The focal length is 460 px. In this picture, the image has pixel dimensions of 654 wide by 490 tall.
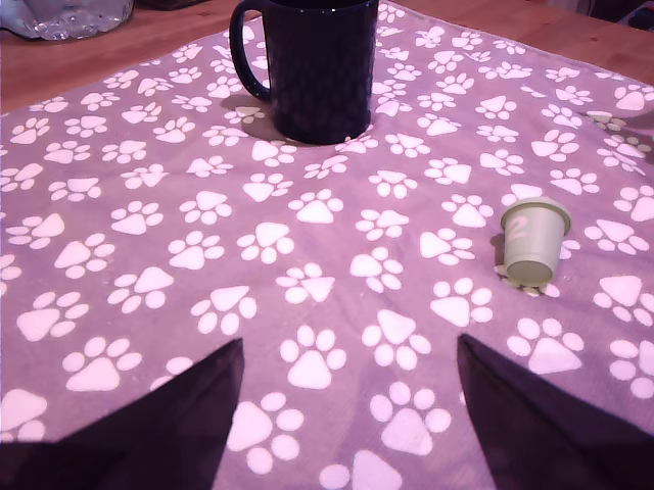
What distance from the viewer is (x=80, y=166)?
1.092 feet

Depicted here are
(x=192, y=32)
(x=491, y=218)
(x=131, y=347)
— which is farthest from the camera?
(x=192, y=32)

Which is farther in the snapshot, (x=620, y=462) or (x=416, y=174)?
(x=416, y=174)

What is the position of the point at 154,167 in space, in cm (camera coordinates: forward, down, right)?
(33.0, -5.5, -12.1)

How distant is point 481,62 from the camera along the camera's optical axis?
1.501 feet

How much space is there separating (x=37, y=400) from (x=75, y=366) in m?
0.020

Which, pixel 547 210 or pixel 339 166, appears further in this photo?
pixel 339 166

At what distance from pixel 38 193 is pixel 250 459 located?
237mm

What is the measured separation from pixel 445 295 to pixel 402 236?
1.94 inches

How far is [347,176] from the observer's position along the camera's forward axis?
319 mm

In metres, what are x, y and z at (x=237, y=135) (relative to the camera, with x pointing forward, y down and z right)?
(0.362, -0.086, -0.069)

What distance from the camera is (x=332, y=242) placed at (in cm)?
27.5

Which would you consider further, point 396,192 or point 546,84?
point 546,84

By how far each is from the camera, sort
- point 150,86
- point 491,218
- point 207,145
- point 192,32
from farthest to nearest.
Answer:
point 192,32, point 150,86, point 207,145, point 491,218

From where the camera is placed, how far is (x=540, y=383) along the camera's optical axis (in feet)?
0.325

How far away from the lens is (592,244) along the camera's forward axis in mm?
274

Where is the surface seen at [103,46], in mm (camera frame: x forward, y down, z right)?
(498, -213, -236)

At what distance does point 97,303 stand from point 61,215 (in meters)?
0.085

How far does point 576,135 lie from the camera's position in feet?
1.141

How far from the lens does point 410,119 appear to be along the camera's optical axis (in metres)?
0.378

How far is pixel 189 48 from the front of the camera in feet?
1.567

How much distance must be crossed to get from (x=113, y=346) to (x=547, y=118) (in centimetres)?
34.6

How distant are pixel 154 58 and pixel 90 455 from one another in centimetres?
48.0
